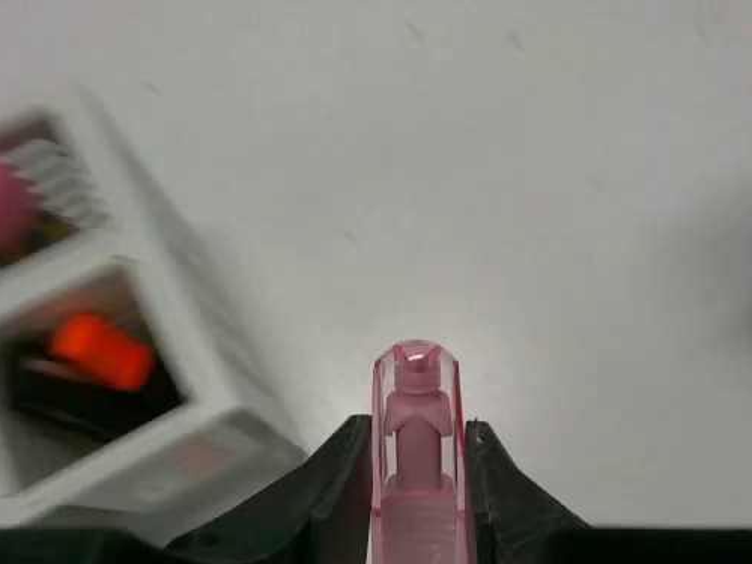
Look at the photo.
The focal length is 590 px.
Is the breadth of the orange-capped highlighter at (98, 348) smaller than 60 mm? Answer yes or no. yes
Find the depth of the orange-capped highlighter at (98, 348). 0.262 m
